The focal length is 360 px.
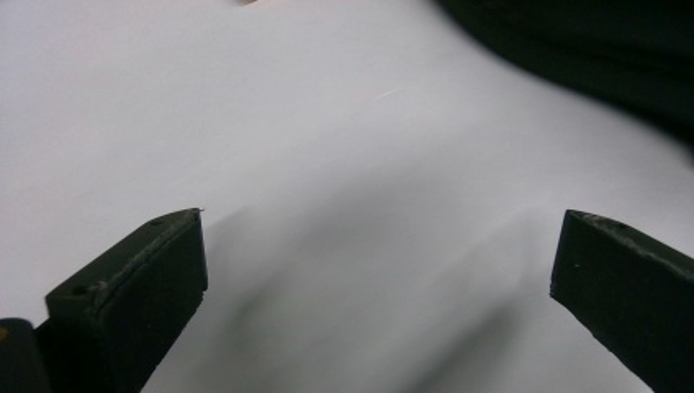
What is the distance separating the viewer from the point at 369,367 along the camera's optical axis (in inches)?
4.03

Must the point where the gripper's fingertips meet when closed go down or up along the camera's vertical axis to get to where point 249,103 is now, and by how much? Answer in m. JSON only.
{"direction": "up", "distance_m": 0.045}

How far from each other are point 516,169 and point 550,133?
0.077ft

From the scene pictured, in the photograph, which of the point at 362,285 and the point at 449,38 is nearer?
the point at 362,285

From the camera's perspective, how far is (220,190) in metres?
0.129

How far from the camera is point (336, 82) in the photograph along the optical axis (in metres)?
0.151

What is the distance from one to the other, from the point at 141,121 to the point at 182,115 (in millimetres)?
17

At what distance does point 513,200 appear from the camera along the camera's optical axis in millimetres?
125

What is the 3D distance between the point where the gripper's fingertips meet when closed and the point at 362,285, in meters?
0.023

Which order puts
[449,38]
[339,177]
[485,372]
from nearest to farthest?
[485,372] → [339,177] → [449,38]

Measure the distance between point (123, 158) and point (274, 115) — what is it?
0.060m

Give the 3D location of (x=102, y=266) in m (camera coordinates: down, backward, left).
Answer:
(0.012, -0.061, 0.042)

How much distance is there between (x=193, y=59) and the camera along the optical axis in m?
0.159

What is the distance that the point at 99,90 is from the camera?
151 millimetres

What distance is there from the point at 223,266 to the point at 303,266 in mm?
26

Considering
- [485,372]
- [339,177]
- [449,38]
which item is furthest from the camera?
[449,38]

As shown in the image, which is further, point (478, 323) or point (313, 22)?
point (313, 22)

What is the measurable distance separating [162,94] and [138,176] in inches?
1.58

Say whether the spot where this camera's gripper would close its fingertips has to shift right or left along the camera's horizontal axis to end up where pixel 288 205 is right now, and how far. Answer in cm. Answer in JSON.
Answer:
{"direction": "left", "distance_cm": 3.1}

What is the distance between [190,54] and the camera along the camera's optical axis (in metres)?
0.160

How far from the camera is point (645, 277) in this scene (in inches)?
2.57

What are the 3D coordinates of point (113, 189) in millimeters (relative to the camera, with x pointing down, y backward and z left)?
(-2, -130, 85)

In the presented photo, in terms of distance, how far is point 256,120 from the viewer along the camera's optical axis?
14.3 cm

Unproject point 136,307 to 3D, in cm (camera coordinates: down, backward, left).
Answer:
(1.9, -6.0, 3.6)

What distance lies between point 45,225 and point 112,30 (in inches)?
3.95

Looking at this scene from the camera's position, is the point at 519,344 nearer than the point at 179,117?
Yes

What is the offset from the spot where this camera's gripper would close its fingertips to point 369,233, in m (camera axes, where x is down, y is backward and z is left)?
(0.006, -0.008, 0.003)
